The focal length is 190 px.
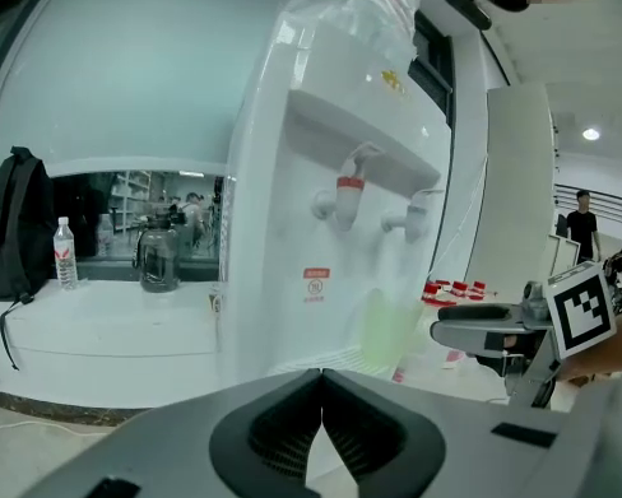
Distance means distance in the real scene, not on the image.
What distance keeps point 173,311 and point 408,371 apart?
0.709 m

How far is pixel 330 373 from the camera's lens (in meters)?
0.091

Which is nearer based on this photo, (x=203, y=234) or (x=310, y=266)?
(x=310, y=266)

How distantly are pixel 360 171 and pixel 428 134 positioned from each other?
0.156 m

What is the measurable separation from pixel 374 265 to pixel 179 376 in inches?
18.57

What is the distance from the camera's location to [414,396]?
6.2cm

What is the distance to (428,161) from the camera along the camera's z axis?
227 millimetres

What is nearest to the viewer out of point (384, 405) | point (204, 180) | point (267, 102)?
point (384, 405)

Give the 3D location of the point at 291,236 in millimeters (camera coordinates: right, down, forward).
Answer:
(-20, -13, 197)

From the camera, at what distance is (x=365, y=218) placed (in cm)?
24.0

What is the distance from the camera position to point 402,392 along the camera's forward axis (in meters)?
0.067

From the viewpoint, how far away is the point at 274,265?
19.4 centimetres

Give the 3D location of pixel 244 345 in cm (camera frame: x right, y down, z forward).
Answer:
(-6.3, 8.8, 16.0)

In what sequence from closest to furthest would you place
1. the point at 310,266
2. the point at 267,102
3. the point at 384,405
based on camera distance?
the point at 384,405 → the point at 267,102 → the point at 310,266

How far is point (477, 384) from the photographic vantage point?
45.8 centimetres

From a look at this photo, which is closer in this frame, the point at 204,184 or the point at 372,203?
the point at 372,203

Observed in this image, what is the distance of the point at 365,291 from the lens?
0.856ft

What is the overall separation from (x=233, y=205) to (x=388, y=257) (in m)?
0.222

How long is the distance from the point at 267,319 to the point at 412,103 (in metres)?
0.307

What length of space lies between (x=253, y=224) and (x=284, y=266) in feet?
0.221

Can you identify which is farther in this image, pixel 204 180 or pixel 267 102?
pixel 204 180

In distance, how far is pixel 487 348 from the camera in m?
0.130

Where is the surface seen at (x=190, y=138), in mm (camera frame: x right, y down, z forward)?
(-447, -423, 620)
